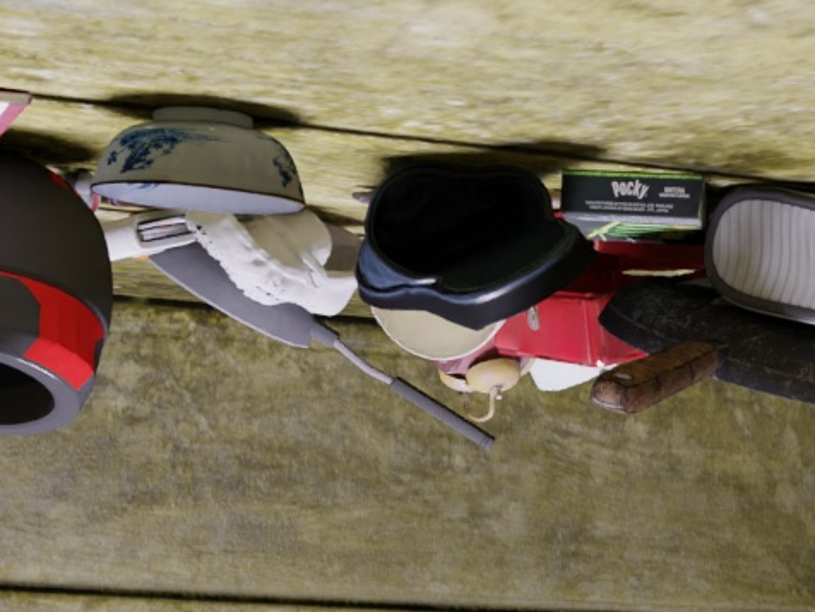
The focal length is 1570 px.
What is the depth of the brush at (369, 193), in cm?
105.0
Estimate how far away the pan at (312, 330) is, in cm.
136.3
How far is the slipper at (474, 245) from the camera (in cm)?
93.6
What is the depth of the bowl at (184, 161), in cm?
82.1
